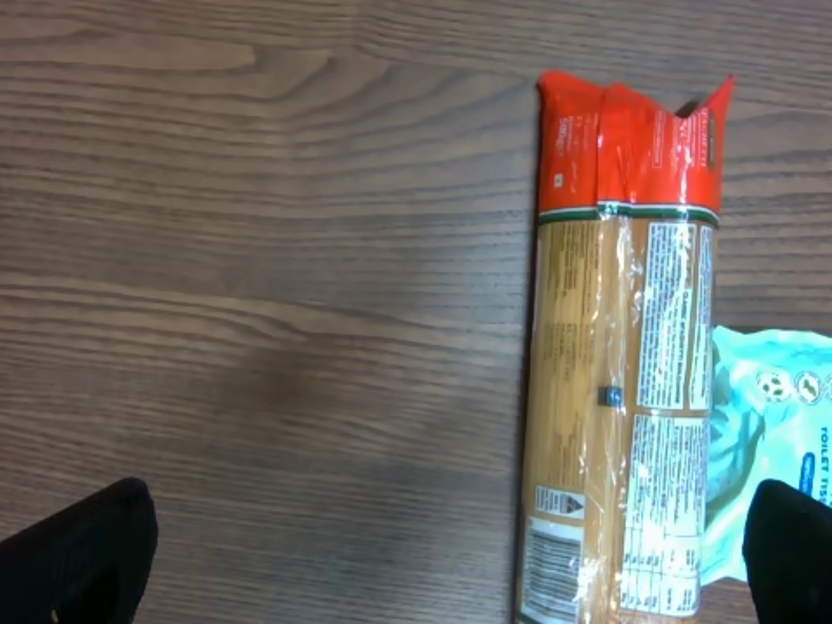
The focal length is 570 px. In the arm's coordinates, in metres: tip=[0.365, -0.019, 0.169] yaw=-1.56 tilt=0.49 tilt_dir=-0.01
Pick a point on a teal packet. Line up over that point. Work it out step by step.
Teal packet: pixel (787, 408)
Going straight down, the gripper lands at: (436, 394)
Error right in the picture ≈ 0.153 m
Error up in the picture ≈ -0.002 m
Picture right, in the arm's axes = (cos(yaw), sin(yaw)) = (cos(-1.56), sin(-1.56)) = (0.011, -1.000)
Picture up, in the arm's axes = (-sin(yaw), cos(yaw)) = (1.000, 0.011)
Move = error right × picture right + error up × picture up = 0.153 × (0.011, -1.000) + (-0.002) × (1.000, 0.011) = (0.000, -0.153) m
New position = tip + move = (0.365, -0.019) + (0.000, -0.153) = (0.365, -0.172) m
Distance to move = √(0.000² + (-0.153)²) = 0.153 m
Lined up already (within 0.02 m)? 0.153 ≥ 0.02, so no
